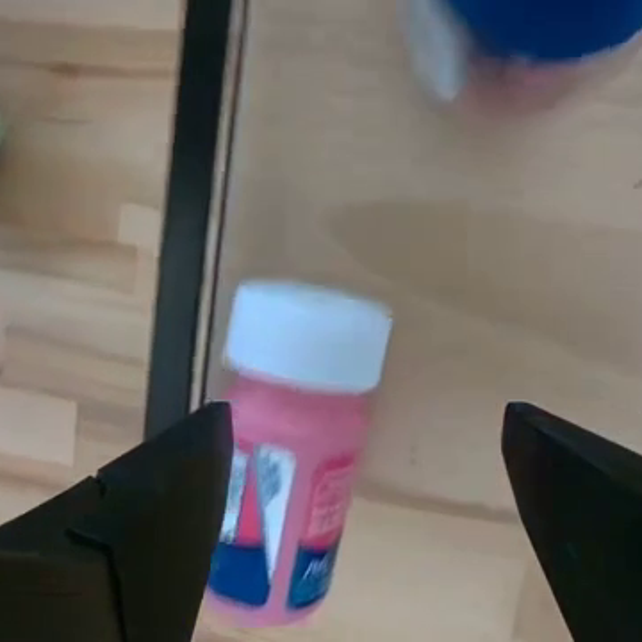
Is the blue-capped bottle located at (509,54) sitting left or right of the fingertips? right
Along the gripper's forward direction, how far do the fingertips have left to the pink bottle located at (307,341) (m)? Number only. 0.022
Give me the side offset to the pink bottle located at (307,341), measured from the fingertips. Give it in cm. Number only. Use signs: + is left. +1.3
